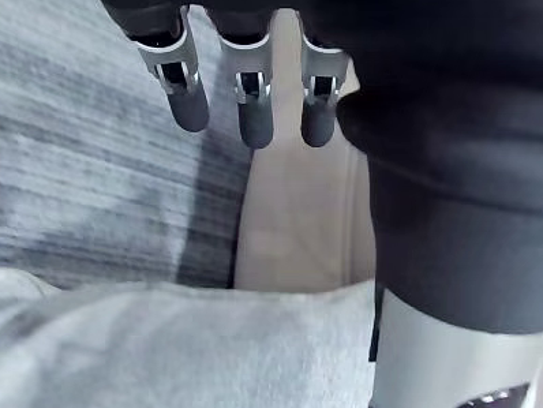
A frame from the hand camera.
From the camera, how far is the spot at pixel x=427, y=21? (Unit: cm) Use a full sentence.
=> The photo places the spot at pixel x=427, y=21 at a depth of 4.9 centimetres.
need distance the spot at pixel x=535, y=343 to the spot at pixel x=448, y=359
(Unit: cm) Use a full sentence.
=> From the spot at pixel x=535, y=343 to the spot at pixel x=448, y=359 it is 1.4 centimetres.
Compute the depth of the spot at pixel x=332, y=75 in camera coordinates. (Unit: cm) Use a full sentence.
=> The z-distance from the camera to the spot at pixel x=332, y=75 is 15.3 centimetres.
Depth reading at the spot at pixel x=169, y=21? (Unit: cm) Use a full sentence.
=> The range from the camera to the spot at pixel x=169, y=21 is 12.2 centimetres.
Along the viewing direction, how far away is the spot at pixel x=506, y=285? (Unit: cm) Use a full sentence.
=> From where the picture was taken, the spot at pixel x=506, y=285 is about 5.6 centimetres away.
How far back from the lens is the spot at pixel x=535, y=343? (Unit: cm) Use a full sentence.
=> The z-distance from the camera to the spot at pixel x=535, y=343 is 6.0 centimetres.
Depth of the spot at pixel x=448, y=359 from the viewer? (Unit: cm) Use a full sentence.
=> Relative to the camera, the spot at pixel x=448, y=359 sits at a depth of 6.4 centimetres.
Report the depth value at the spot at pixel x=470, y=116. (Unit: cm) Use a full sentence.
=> The z-distance from the camera to the spot at pixel x=470, y=116 is 4.9 centimetres.
